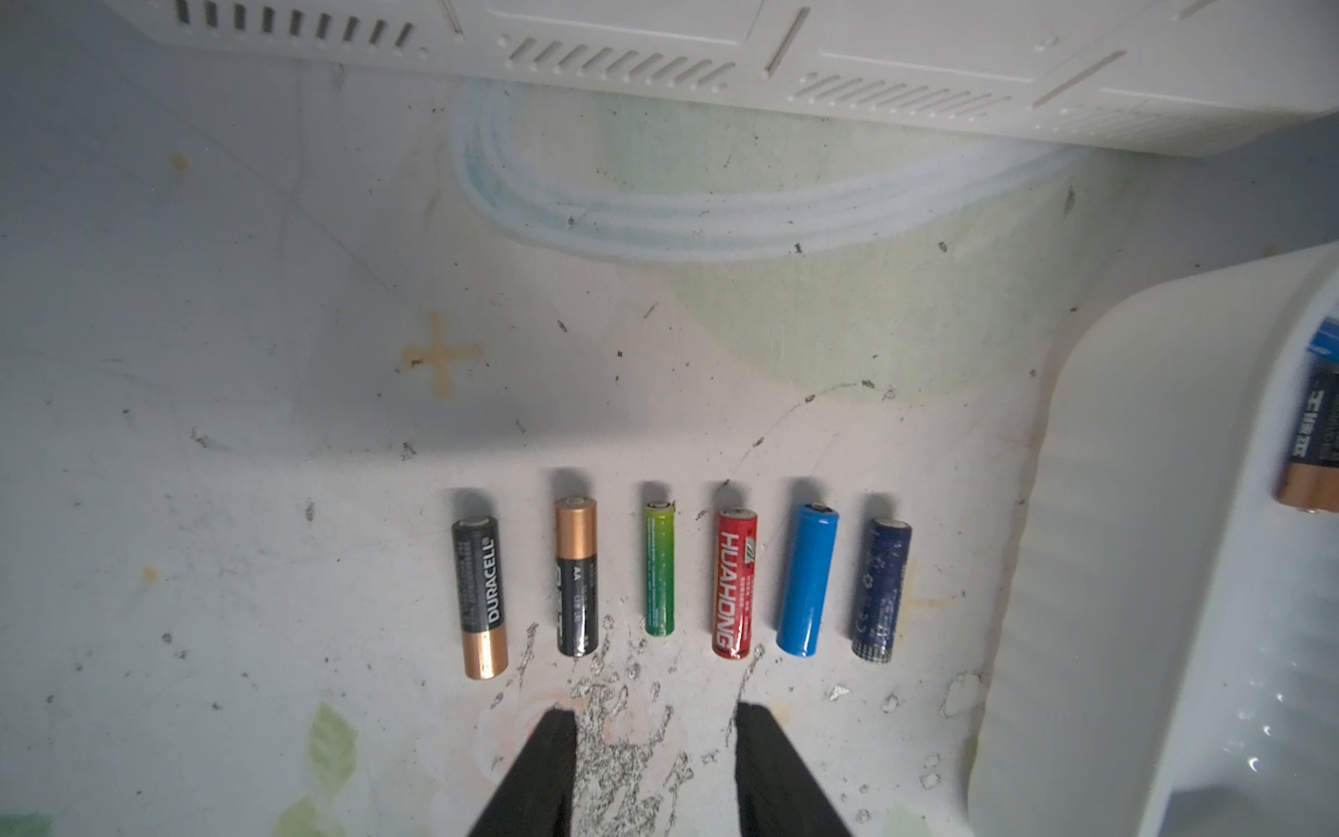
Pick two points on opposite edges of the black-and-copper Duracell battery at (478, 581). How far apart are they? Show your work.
True span: about 5.1 cm
Edge pixels: (473, 517), (487, 678)
Apparent span = sqrt((487 - 473)^2 + (678 - 517)^2) = 162 px
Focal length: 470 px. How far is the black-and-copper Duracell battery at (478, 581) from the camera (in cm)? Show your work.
Distance = focal length * true span / apparent span = 470 * 5.1 / 162 = 14.8 cm
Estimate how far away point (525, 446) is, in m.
0.153
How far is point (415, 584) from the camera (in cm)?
15.7
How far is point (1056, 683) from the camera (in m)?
0.153
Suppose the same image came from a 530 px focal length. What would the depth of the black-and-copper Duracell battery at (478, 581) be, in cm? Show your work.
Distance = focal length * true span / apparent span = 530 * 5.1 / 162 = 16.7 cm
